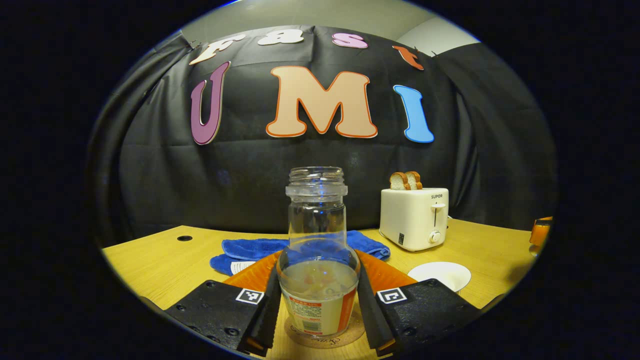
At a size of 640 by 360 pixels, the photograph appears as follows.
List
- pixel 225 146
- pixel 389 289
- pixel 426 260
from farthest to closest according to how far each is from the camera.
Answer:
pixel 225 146 → pixel 426 260 → pixel 389 289

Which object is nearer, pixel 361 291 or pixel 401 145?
pixel 361 291

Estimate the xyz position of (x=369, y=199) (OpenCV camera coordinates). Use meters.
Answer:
(0.151, 0.060, 0.469)

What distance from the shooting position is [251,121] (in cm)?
41.7

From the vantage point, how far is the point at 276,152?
1.434ft

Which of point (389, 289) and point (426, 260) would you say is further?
point (426, 260)

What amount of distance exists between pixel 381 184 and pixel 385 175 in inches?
1.34

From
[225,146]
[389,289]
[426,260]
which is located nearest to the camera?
[389,289]

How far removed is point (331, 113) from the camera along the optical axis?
0.433m

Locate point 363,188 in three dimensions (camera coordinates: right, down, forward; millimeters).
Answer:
(128, 19, 464)

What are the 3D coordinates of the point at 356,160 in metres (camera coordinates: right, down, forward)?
(0.106, -0.073, 0.460)

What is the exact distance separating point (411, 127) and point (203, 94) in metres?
0.778

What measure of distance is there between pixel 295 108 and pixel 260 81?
7.27 inches

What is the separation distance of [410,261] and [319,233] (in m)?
0.265

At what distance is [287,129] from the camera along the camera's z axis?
1.393 ft

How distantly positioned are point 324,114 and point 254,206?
377 mm

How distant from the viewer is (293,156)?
1.446 ft

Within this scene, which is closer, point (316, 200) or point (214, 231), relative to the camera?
point (316, 200)

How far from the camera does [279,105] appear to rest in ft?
1.360

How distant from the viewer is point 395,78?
0.454m

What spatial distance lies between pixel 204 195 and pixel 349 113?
1.838 feet

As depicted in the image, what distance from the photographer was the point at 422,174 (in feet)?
1.509

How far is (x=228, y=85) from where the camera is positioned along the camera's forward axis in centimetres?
38.9
